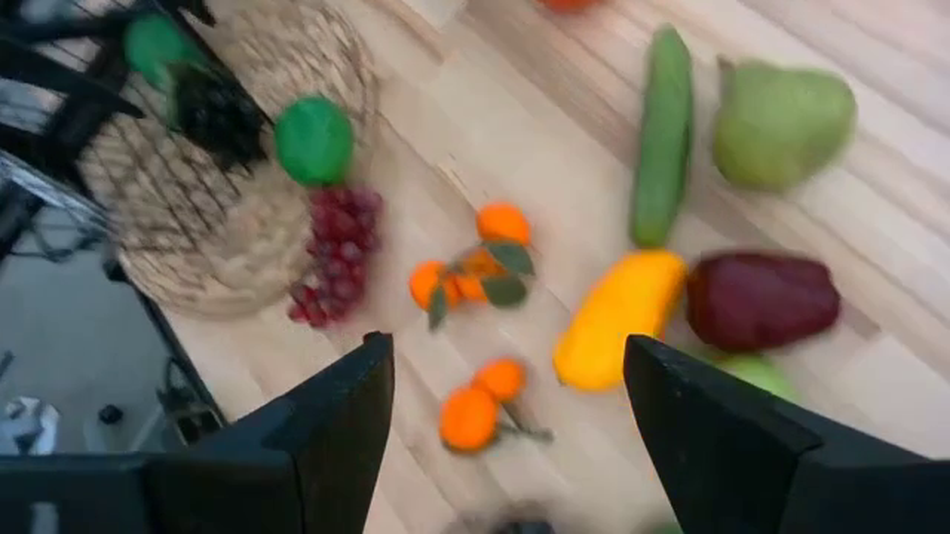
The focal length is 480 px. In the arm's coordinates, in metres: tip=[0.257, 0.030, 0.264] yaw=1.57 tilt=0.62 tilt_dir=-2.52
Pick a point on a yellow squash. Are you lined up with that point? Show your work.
Yellow squash: at (631, 298)
Where the gripper would land, going straight down: (625, 340)
Offset right in the picture ≈ 0.009 m
Offset up in the picture ≈ 0.028 m
Picture right, in the arm's axes = (cos(yaw), sin(yaw)) = (cos(1.57), sin(1.57)) = (0.001, 1.000)
Picture up, in the arm's axes = (-sin(yaw), cos(yaw)) = (-1.000, 0.001)
Move = offset right * picture right + offset up * picture up = 0.009 * (0.001, 1.000) + 0.028 * (-1.000, 0.001) = (-0.028, 0.009) m
New position = tip + move = (0.257, 0.030) + (-0.028, 0.009) = (0.229, 0.039) m
Distance to move = sqrt((-0.028)^2 + 0.009^2) = 0.029 m
Lined up (within 0.02 m)? 0.029 >= 0.02, so no
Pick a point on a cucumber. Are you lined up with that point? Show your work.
Cucumber: at (664, 123)
Where the gripper would land, going straight down: (625, 340)
Offset right in the picture ≈ 0.035 m
Offset up in the picture ≈ 0.153 m
Picture right, in the arm's axes = (cos(yaw), sin(yaw)) = (cos(1.57), sin(1.57)) = (0.001, 1.000)
Picture up, in the arm's axes = (-sin(yaw), cos(yaw)) = (-1.000, 0.001)
Move = offset right * picture right + offset up * picture up = 0.035 * (0.001, 1.000) + 0.153 * (-1.000, 0.001) = (-0.153, 0.035) m
New position = tip + move = (0.257, 0.030) + (-0.153, 0.035) = (0.104, 0.065) m
Distance to move = sqrt((-0.153)^2 + 0.035^2) = 0.157 m
Lined up (within 0.02 m)? 0.157 >= 0.02, so no
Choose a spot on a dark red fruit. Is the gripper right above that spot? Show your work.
Dark red fruit: at (763, 297)
Where the gripper would land, going straight down: (625, 340)
Offset right in the picture ≈ 0.085 m
Offset up in the picture ≈ 0.027 m
Picture right, in the arm's axes = (cos(yaw), sin(yaw)) = (cos(1.57), sin(1.57)) = (0.001, 1.000)
Picture up, in the arm's axes = (-sin(yaw), cos(yaw)) = (-1.000, 0.001)
Move = offset right * picture right + offset up * picture up = 0.085 * (0.001, 1.000) + 0.027 * (-1.000, 0.001) = (-0.027, 0.085) m
New position = tip + move = (0.257, 0.030) + (-0.027, 0.085) = (0.230, 0.115) m
Distance to move = sqrt((-0.027)^2 + 0.085^2) = 0.089 m
Lined up (within 0.02 m)? 0.089 >= 0.02, so no
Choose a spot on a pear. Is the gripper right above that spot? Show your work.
Pear: at (787, 116)
Where the gripper would land, going straight down: (625, 340)
Offset right in the picture ≈ 0.103 m
Offset up in the picture ≈ 0.132 m
Picture right, in the arm's axes = (cos(yaw), sin(yaw)) = (cos(1.57), sin(1.57)) = (0.001, 1.000)
Picture up, in the arm's axes = (-sin(yaw), cos(yaw)) = (-1.000, 0.001)
Move = offset right * picture right + offset up * picture up = 0.103 * (0.001, 1.000) + 0.132 * (-1.000, 0.001) = (-0.132, 0.103) m
New position = tip + move = (0.257, 0.030) + (-0.132, 0.103) = (0.125, 0.133) m
Distance to move = sqrt((-0.132)^2 + 0.103^2) = 0.167 m
Lined up (within 0.02 m)? 0.167 >= 0.02, so no
